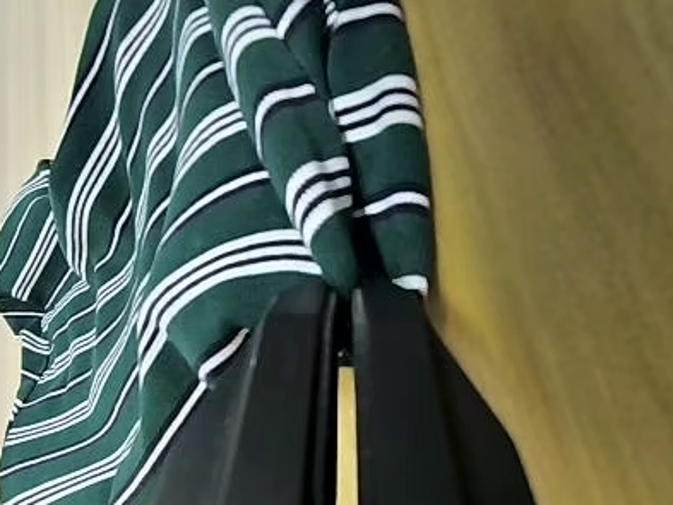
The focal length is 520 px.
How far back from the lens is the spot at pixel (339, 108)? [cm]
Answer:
10.1
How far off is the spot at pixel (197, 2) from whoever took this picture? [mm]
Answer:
143
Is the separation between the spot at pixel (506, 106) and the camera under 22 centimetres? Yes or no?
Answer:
Yes.
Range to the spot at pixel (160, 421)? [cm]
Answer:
14.7
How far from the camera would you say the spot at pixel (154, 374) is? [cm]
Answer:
14.5
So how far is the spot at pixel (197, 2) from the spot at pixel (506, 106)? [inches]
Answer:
3.9
